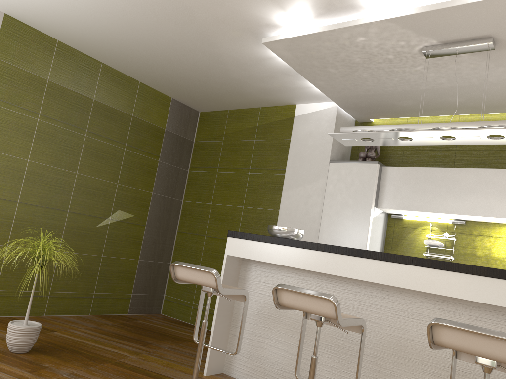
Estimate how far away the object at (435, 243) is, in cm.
423.9
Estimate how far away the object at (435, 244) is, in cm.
423.8
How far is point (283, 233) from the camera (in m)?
3.562
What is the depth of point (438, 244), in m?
4.184
